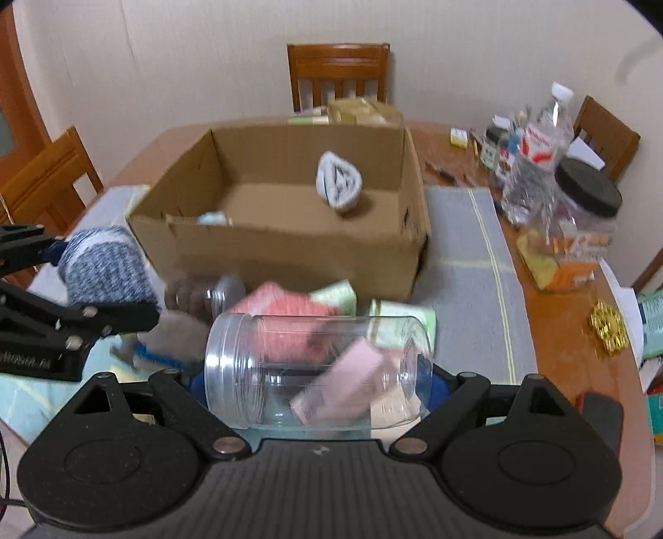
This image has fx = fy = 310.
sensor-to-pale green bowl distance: can't see any pale green bowl
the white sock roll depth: 0.377 m
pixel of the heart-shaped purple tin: heart-shaped purple tin not found
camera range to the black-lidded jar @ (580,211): 0.231 m
